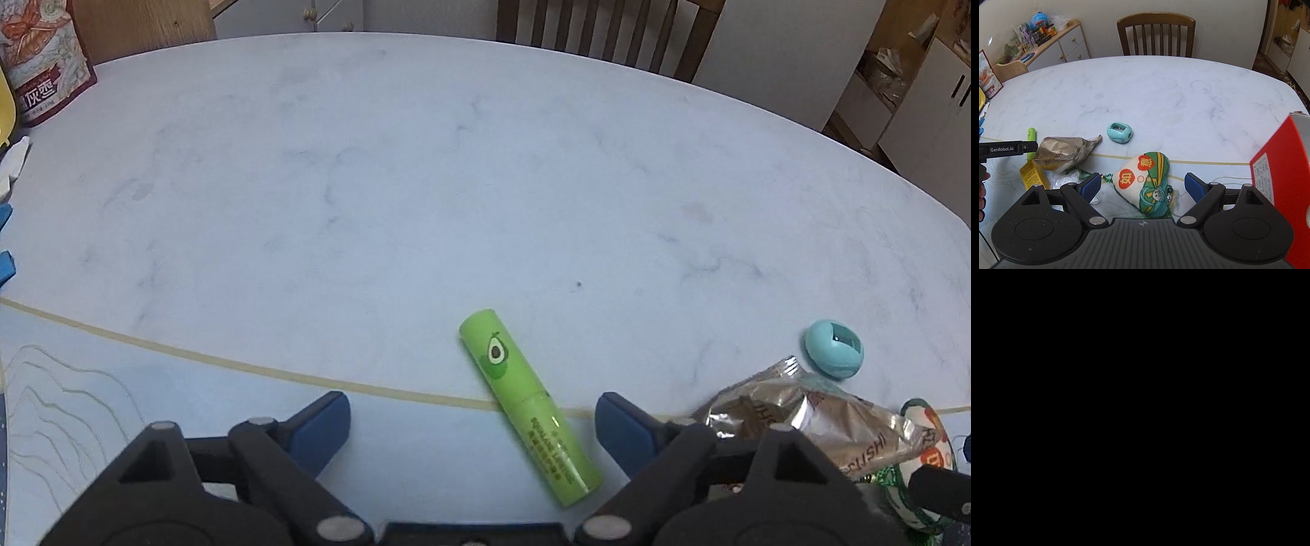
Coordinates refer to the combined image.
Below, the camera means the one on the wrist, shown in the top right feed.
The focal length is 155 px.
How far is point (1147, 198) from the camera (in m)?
0.148
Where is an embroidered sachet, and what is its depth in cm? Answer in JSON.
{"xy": [1146, 184], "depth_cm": 15.4}
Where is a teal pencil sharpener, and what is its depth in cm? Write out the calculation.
Position in the image: (1119, 132)
Opposite edges: (1106, 129), (1132, 135)
Size in pixels = sqrt((1132 - 1106)**2 + (135 - 129)**2) = 27 px
Actual size ~ 3.9 cm
Distance = focal length * actual size / size in pixels = 155 * 3.9 / 27 = 22.4 cm
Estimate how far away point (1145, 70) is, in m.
0.342
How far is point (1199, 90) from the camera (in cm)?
29.1
